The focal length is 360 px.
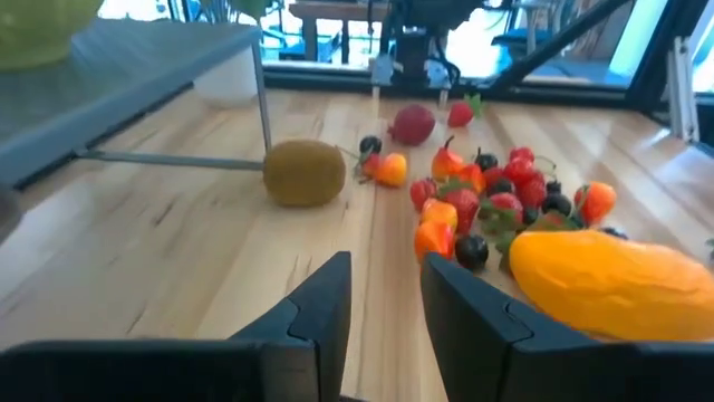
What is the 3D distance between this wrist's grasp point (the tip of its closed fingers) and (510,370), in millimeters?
55

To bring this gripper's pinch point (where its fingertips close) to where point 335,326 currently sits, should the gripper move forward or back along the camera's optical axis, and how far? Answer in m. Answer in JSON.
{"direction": "back", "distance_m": 0.037}

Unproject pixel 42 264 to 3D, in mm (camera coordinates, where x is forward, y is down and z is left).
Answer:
(253, 42, 224)

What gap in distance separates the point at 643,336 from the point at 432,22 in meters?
0.461

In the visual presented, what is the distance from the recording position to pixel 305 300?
0.072 metres

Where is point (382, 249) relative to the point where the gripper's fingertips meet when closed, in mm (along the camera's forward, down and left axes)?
(168, 16, -7)

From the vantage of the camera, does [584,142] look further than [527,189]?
Yes

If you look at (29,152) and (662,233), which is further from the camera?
(662,233)

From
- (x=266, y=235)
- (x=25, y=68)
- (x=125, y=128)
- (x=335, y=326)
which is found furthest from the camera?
(x=125, y=128)

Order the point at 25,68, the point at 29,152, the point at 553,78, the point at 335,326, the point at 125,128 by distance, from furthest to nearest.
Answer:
the point at 553,78, the point at 125,128, the point at 25,68, the point at 29,152, the point at 335,326

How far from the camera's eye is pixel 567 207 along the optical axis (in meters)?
0.306

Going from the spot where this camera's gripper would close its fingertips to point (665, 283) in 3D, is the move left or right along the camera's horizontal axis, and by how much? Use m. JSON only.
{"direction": "right", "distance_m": 0.154}

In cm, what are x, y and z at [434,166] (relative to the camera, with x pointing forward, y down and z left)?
(35.8, -3.7, -7.4)

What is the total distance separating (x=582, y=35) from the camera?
523 mm

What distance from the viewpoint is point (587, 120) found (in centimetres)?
52.1

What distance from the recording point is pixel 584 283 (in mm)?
199

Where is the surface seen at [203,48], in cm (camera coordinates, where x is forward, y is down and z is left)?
(22.5, -9.8, 9.8)

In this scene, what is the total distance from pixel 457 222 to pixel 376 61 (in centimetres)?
40.0

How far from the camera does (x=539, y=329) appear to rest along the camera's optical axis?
0.061m

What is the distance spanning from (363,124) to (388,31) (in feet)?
0.599

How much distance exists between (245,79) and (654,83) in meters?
0.596

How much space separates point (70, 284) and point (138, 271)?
4.1 centimetres

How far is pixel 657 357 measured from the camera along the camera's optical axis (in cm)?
3.4

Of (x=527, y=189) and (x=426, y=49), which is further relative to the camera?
(x=426, y=49)

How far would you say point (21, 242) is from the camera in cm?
27.0

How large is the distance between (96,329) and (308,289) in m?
0.202

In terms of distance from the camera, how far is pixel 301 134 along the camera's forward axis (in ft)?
1.474
